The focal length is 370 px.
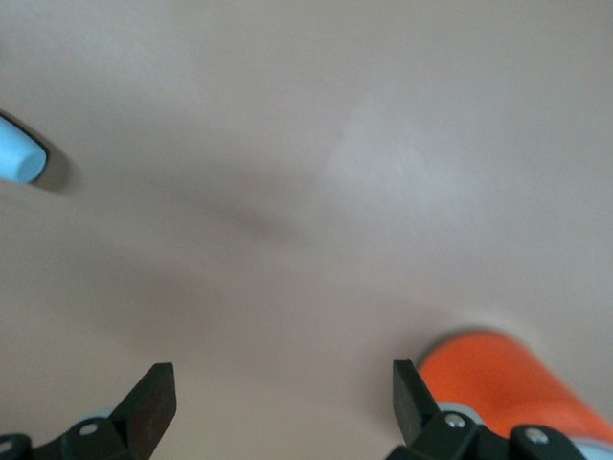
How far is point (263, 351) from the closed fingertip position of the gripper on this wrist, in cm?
38.7

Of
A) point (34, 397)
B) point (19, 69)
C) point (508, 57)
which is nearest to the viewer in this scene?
point (508, 57)

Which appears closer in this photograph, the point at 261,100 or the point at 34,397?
the point at 261,100

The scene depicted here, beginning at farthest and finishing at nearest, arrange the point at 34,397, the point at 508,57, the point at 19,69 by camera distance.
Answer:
the point at 34,397, the point at 19,69, the point at 508,57

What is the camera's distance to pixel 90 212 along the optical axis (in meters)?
0.508

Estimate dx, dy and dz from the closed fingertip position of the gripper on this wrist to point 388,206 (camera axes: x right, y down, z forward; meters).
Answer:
(0.114, -0.092, 0.320)

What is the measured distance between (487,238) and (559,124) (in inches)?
6.44

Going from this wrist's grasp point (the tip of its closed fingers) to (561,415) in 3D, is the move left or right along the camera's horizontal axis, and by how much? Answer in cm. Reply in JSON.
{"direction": "right", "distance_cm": 24.6}

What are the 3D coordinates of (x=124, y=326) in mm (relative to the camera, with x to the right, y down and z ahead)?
(-267, 138, 535)

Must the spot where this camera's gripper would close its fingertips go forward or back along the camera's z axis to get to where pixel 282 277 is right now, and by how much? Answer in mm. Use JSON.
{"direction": "forward", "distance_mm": 346}

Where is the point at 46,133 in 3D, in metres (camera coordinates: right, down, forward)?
(-0.352, -0.131, 0.492)

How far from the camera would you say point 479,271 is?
0.493 m

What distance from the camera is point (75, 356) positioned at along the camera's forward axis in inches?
21.59

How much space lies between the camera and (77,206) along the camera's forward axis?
50.7 centimetres

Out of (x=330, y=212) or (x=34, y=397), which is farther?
(x=34, y=397)

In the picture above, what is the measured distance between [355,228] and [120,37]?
38.6 cm

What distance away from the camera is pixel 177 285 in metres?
0.520

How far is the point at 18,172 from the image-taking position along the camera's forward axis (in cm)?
45.3

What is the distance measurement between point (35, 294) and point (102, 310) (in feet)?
0.333

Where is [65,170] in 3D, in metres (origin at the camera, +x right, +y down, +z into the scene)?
(-0.331, -0.083, 0.499)

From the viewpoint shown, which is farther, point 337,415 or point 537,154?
point 337,415

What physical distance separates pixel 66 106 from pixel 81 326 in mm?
309

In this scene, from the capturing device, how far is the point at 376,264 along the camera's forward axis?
0.499m

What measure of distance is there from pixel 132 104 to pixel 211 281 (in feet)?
0.835

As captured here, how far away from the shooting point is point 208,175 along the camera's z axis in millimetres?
490

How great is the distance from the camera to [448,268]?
0.495 m

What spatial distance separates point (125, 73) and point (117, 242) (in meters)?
0.225
